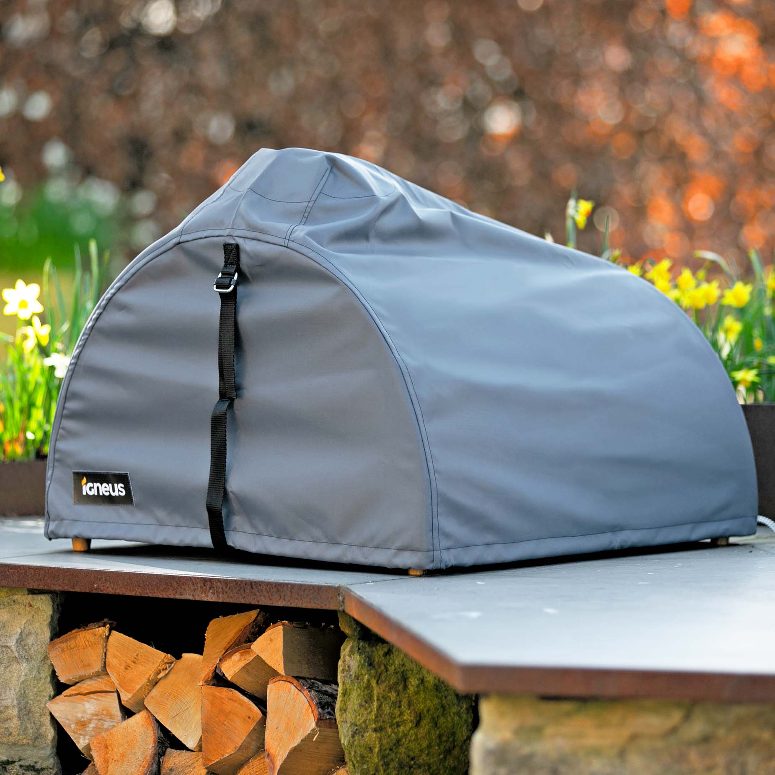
Give your best guess for how wide the black strap is. In meters, please. 0.02
hmm, the black strap or the grey pizza oven cover at (x=393, y=387), which one is actually larger grey pizza oven cover
Distance between the igneus logo label at (x=102, y=488) and the grey pizza oven cover at (x=393, y=387) please
In meters, please. 0.49
From this vantage point, how far off is the grey pizza oven cover at (x=393, y=387)? In meters, please. 1.96
